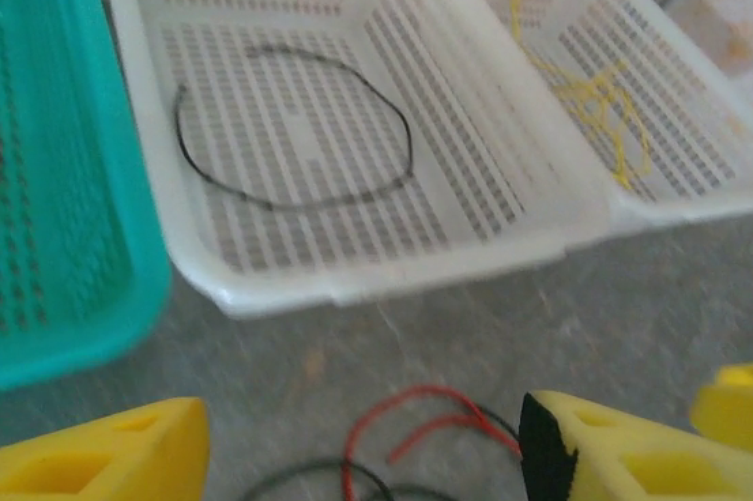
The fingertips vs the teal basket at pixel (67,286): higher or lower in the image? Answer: lower
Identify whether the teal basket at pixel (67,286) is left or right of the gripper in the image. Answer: left
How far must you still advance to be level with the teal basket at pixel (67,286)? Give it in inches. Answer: 6.8 inches
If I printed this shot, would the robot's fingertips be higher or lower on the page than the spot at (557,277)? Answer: lower
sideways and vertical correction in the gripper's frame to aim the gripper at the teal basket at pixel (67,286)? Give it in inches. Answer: left: 6.3 inches and down: 3.3 inches
